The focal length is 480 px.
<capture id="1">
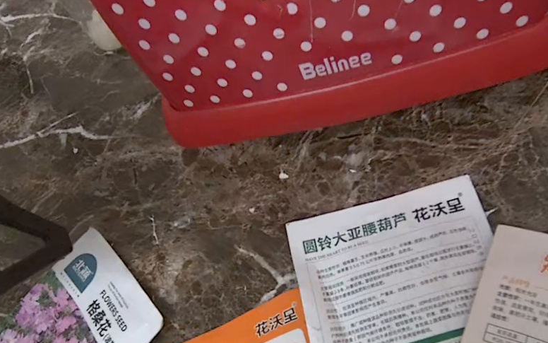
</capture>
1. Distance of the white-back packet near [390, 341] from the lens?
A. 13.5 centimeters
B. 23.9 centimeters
B.
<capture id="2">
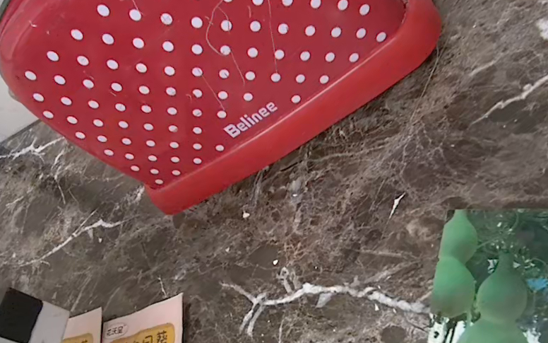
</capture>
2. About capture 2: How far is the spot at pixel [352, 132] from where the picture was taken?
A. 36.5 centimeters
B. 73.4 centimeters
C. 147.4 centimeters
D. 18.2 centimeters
A.
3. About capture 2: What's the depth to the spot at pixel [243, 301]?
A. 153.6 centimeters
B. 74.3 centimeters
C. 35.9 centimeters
C.
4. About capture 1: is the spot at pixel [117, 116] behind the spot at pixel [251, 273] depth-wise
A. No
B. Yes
B.
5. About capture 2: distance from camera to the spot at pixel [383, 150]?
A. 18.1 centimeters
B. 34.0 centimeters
B.
